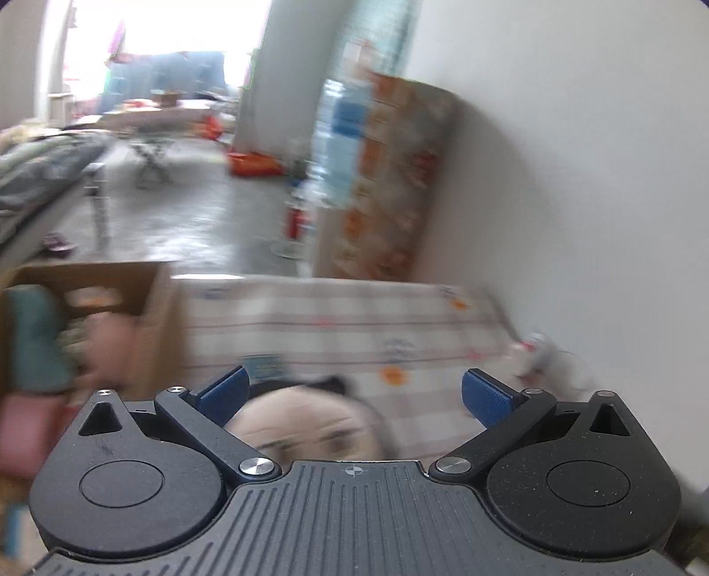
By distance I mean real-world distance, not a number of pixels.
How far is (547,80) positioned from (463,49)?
34.7 cm

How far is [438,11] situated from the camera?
0.756 metres

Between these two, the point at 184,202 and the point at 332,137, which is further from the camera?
the point at 184,202

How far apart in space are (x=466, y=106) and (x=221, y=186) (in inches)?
64.03

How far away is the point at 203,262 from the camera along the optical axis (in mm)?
1232

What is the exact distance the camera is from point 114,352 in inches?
11.17

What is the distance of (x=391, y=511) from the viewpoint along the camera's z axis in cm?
4.9

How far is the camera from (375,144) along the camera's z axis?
720 millimetres

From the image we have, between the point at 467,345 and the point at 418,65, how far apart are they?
0.931 m

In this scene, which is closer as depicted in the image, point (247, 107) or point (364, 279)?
point (364, 279)

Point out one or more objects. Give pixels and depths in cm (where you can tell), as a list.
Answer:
- cardboard box (133, 284): 34.6 cm
- pink plush (107, 346): 28.4 cm
- tall printed cabinet (390, 177): 71.7 cm
- teal pillow (31, 337)
- checked tablecloth (355, 328): 47.4 cm

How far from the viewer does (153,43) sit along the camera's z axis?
7.257 ft

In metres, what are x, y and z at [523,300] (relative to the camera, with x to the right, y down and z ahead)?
(0.299, 0.014, 0.539)

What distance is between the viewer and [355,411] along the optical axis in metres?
0.259

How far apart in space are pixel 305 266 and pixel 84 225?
1.219 metres

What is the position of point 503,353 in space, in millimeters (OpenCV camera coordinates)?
(235, 98, 490)

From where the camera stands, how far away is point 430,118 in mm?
637

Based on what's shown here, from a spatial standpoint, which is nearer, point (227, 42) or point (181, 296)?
point (181, 296)
